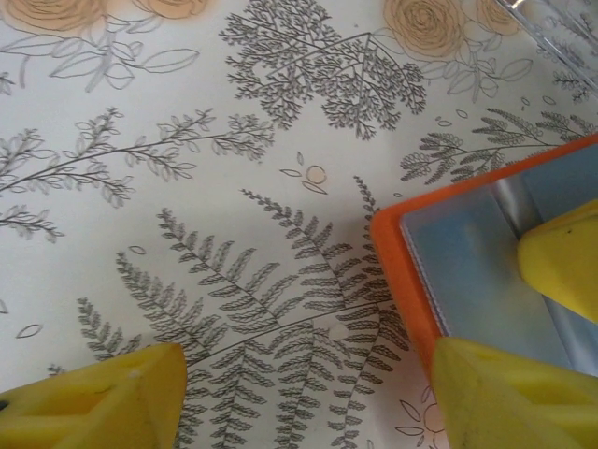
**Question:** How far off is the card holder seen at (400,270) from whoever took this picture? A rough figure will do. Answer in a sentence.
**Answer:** From the look of it, the card holder seen at (400,270) is 11 cm from the camera.

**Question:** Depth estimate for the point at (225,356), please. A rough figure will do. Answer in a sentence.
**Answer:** The camera sees the point at (225,356) at a depth of 12 cm.

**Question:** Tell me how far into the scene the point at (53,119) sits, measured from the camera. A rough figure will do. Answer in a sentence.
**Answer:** From the lens, the point at (53,119) is about 12 cm away.

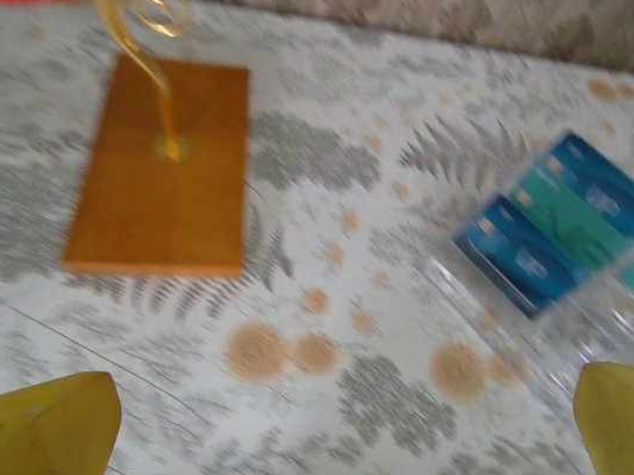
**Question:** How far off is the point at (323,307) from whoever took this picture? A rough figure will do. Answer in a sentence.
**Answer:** From the look of it, the point at (323,307) is 34 cm from the camera.

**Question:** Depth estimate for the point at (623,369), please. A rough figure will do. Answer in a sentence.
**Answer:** The camera sees the point at (623,369) at a depth of 8 cm.

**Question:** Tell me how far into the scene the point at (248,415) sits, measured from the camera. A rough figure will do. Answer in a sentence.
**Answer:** From the lens, the point at (248,415) is about 30 cm away.

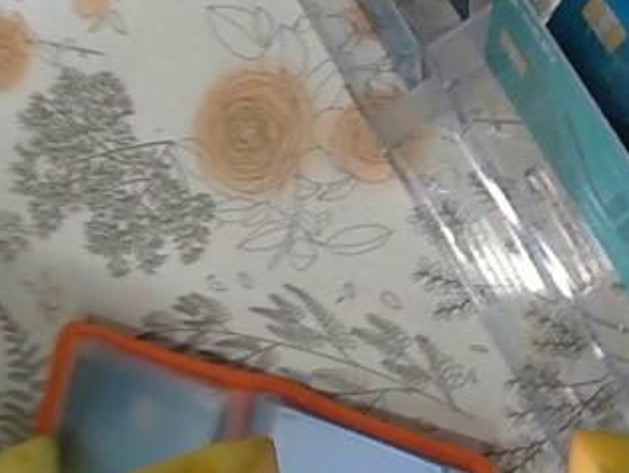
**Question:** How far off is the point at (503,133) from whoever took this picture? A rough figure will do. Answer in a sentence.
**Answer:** From the look of it, the point at (503,133) is 22 cm from the camera.

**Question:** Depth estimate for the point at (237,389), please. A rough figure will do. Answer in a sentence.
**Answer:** The camera sees the point at (237,389) at a depth of 24 cm.

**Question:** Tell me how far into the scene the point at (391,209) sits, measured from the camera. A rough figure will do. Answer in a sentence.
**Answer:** From the lens, the point at (391,209) is about 23 cm away.

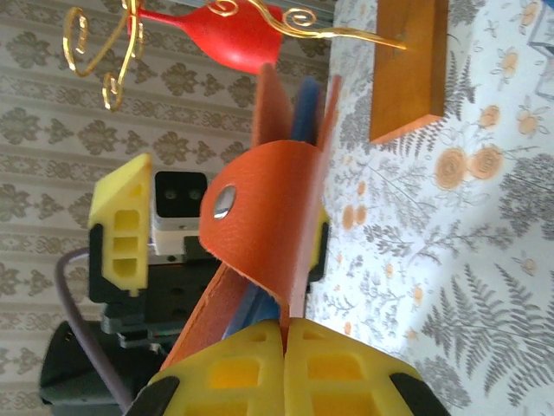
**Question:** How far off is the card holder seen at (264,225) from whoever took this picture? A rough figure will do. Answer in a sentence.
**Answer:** From the look of it, the card holder seen at (264,225) is 8 cm from the camera.

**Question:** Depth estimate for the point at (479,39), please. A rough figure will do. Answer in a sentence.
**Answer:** The camera sees the point at (479,39) at a depth of 30 cm.

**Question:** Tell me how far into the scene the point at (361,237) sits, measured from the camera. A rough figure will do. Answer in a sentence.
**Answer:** From the lens, the point at (361,237) is about 48 cm away.

